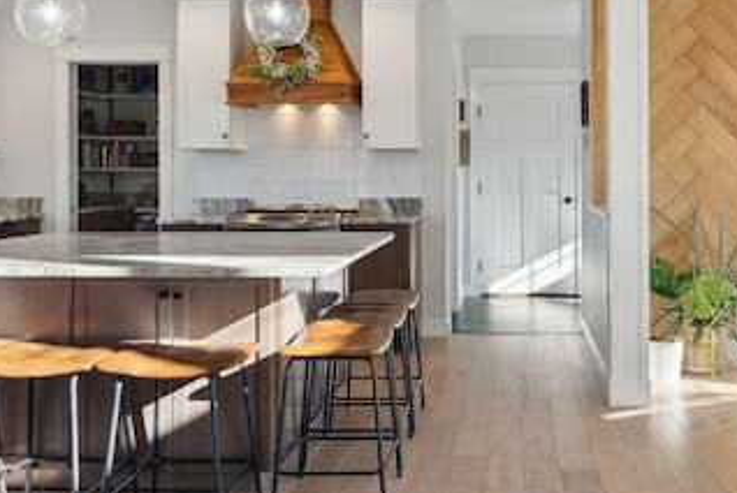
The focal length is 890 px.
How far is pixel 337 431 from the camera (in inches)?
158

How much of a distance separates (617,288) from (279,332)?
72.8 inches

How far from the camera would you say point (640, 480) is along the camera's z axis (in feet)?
11.0

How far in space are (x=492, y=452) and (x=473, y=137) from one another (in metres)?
4.71

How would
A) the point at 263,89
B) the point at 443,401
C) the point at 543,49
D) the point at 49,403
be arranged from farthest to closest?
the point at 543,49
the point at 263,89
the point at 443,401
the point at 49,403

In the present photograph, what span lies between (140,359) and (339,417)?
60.2 inches

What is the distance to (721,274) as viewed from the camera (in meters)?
4.90

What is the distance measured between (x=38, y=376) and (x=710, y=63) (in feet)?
13.4

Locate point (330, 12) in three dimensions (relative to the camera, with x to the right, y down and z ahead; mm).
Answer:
(-262, -1650, 6298)

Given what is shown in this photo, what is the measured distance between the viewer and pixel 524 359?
5.57m

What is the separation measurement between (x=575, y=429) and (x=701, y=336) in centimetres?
131

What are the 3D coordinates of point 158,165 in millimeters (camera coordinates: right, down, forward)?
(-1619, -653, 7351)

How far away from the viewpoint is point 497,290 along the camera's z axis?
8212 mm

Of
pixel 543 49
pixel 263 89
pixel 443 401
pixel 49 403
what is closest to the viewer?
pixel 49 403

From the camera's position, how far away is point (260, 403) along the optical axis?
343 cm

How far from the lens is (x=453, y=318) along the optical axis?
22.9ft

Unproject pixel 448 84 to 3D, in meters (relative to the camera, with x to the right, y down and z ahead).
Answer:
(0.58, -1.18, 6.43)

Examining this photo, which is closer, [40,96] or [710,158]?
[710,158]

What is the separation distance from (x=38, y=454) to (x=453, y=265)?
397 cm

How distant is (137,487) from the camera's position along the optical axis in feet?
11.4

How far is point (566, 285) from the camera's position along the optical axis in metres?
8.17

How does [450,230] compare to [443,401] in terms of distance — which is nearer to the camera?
[443,401]

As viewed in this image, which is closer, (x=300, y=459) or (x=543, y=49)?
(x=300, y=459)
